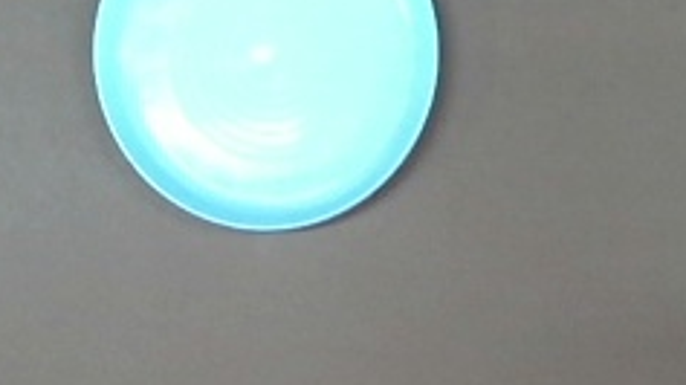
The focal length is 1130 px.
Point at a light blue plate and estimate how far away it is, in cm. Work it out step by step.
Pixel: (264, 30)
Edges: (94, 53), (438, 53)
Size in the image = 438 − 94 = 344 px
True size ≈ 18.5 cm
Depth = focal length × true size ÷ size in the image = 1130 × 18.5 ÷ 344 = 60.8 cm
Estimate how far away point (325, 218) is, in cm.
62.1
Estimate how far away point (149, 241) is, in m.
0.630
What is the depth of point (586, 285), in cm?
62.2
